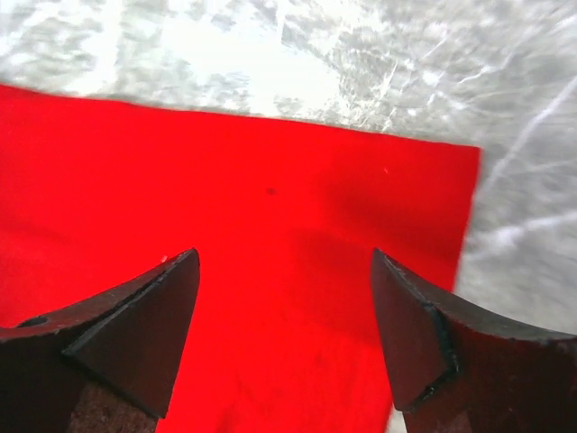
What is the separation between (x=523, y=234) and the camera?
19.2 cm

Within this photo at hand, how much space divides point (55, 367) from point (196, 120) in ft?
0.595

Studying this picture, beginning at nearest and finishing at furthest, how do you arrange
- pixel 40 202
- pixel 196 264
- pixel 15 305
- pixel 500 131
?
1. pixel 196 264
2. pixel 500 131
3. pixel 40 202
4. pixel 15 305

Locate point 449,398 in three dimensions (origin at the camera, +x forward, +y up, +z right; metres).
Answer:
(0.071, -0.037, 0.031)

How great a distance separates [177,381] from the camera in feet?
0.925

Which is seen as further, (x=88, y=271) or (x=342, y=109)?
(x=88, y=271)

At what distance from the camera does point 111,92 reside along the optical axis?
0.231 m

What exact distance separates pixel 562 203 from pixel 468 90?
0.077 m

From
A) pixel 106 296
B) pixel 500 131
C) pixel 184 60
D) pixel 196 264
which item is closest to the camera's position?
pixel 106 296

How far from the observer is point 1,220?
0.919 ft

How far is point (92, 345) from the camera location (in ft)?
0.235

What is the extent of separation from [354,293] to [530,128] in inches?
5.24

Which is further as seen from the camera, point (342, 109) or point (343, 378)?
point (343, 378)

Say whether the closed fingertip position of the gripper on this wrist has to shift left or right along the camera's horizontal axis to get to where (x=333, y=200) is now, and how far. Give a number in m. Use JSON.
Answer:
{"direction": "right", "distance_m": 0.028}

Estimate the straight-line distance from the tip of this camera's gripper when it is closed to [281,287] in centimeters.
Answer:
9.2

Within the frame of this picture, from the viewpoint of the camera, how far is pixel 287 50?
19.7 cm

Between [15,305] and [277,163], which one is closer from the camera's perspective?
[277,163]

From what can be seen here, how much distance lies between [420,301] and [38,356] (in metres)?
0.080

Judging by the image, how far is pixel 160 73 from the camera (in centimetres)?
21.9

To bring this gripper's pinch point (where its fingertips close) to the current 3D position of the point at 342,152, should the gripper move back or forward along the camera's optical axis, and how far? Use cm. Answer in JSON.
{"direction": "forward", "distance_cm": 5.5}

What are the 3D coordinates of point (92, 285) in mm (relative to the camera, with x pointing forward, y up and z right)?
(276, -56, -160)

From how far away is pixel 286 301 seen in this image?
0.239 meters

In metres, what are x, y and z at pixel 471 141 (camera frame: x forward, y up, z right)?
(0.187, 0.039, 0.093)

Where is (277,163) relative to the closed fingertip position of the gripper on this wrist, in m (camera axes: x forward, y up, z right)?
(0.065, 0.049, -0.006)

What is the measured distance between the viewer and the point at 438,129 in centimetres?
18.9

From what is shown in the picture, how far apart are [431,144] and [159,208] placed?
0.583ft

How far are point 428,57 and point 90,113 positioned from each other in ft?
0.704
